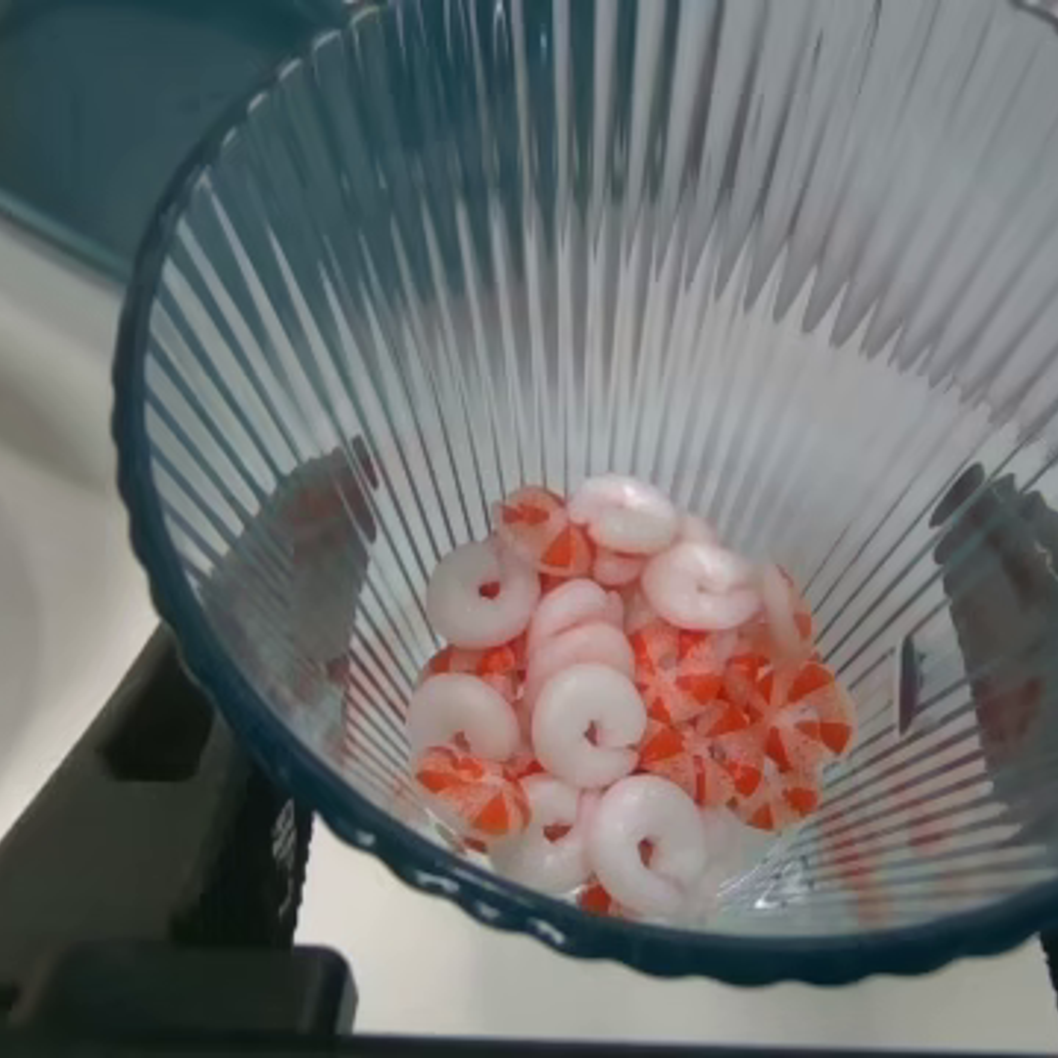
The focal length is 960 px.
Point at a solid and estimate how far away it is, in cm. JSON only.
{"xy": [621, 721], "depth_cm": 12.9}
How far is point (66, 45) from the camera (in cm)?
31.2
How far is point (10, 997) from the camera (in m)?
0.063
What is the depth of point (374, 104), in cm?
10.8
